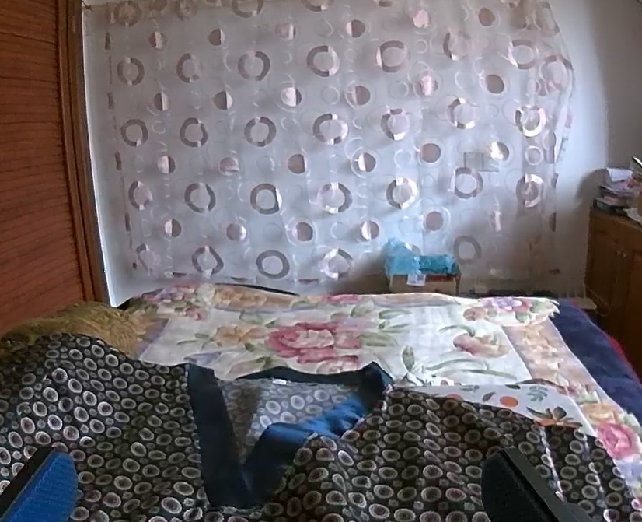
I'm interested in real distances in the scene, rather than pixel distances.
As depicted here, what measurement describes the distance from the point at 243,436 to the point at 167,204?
1940 mm

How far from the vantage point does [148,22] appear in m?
1.971

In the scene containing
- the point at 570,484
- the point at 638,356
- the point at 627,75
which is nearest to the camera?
the point at 570,484

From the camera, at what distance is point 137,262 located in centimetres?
228.7

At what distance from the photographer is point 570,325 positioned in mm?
1230

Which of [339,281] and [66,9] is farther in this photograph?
[339,281]

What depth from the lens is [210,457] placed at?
393 millimetres

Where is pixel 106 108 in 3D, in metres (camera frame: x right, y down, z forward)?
(-1.007, -0.757, 2.100)

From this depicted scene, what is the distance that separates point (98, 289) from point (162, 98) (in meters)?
1.049

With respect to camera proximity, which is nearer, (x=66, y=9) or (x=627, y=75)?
(x=66, y=9)

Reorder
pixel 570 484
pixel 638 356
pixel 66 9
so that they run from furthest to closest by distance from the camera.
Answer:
pixel 638 356
pixel 66 9
pixel 570 484

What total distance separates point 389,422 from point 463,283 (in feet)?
5.449

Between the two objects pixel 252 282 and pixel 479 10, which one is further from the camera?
pixel 252 282

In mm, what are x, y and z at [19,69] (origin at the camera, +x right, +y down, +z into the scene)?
(-754, -517, 1002)

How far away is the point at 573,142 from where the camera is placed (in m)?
1.906

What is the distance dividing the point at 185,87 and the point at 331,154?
2.378 feet

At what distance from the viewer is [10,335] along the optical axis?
522mm

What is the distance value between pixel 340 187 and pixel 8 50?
144.5 centimetres

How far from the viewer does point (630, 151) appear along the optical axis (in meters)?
1.877

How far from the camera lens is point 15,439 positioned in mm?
352

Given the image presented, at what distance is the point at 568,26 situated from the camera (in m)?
1.774

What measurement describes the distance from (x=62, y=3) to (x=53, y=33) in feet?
0.367

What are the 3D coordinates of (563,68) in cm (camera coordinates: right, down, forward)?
(106.8, -86.3, 182.4)
